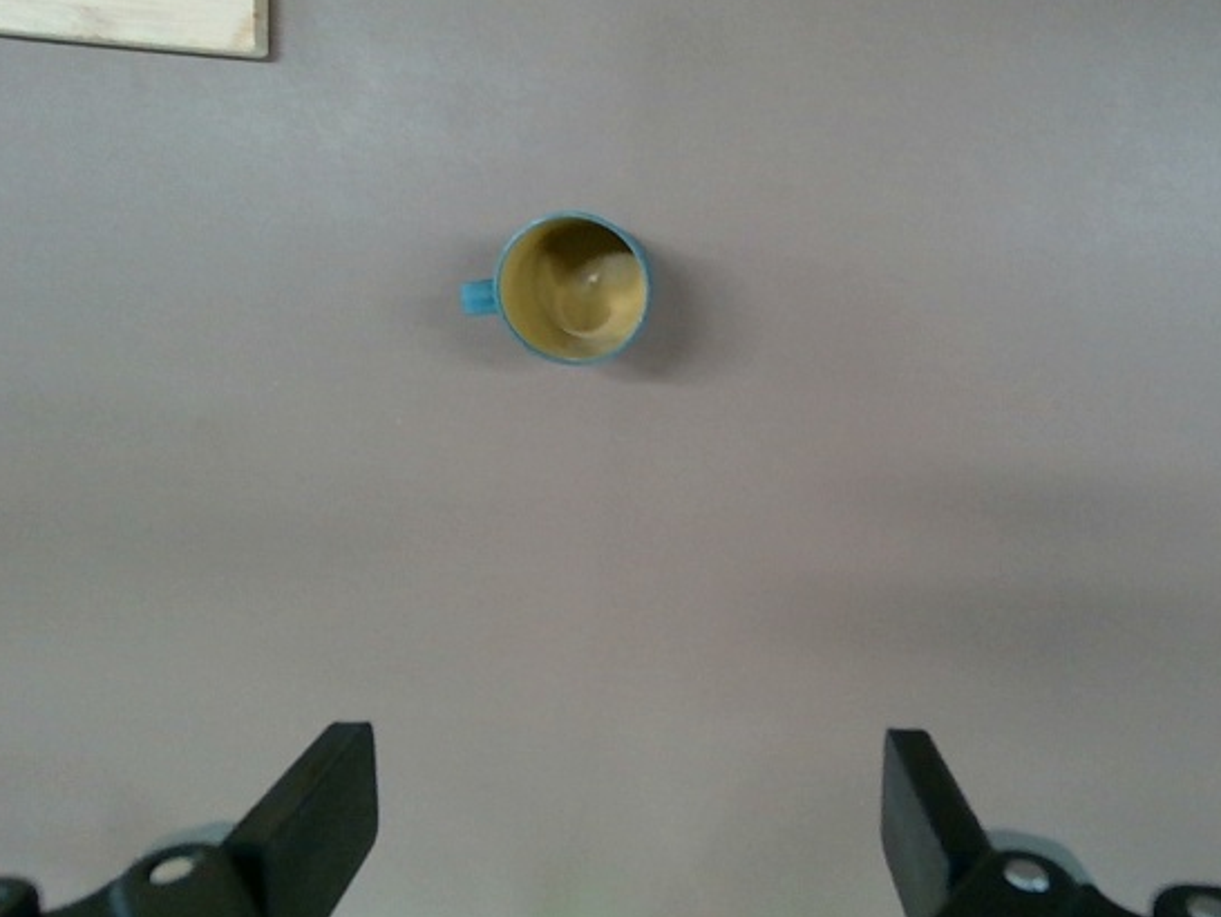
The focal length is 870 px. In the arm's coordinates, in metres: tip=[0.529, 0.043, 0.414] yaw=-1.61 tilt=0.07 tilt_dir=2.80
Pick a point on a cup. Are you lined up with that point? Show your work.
Cup: at (566, 289)
Spot straight below the gripper: (684, 408)
Gap right in the image ≈ -0.075 m
Gap up in the image ≈ 0.078 m
Image right, in the arm's axes = (cos(yaw), sin(yaw)) = (cos(-1.61), sin(-1.61)) = (-0.039, -0.999)
Image up, in the arm's axes = (-sin(yaw), cos(yaw)) = (0.999, -0.039)
Move = gap right * image right + gap up * image up = -0.075 * (-0.039, -0.999) + 0.078 * (0.999, -0.039) = (0.081, 0.072) m
Goal = tip + move = (0.529, 0.043) + (0.081, 0.072) = (0.610, 0.115) m
Length of the move = sqrt(0.081^2 + 0.072^2) = 0.108 m
Lined up (within 0.02 m)? 0.108 >= 0.02, so no
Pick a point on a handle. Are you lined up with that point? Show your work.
Handle: at (477, 296)
Spot straight below the gripper: (684, 408)
Gap right in the image ≈ -0.114 m
Gap up in the image ≈ 0.077 m
Image right, in the arm's axes = (cos(yaw), sin(yaw)) = (cos(-1.61), sin(-1.61)) = (-0.039, -0.999)
Image up, in the arm's axes = (-sin(yaw), cos(yaw)) = (0.999, -0.039)
Move = gap right * image right + gap up * image up = -0.114 * (-0.039, -0.999) + 0.077 * (0.999, -0.039) = (0.081, 0.111) m
Goal = tip + move = (0.529, 0.043) + (0.081, 0.111) = (0.610, 0.154) m
Length of the move = sqrt(0.081^2 + 0.111^2) = 0.137 m
Lined up (within 0.02 m)? 0.137 >= 0.02, so no
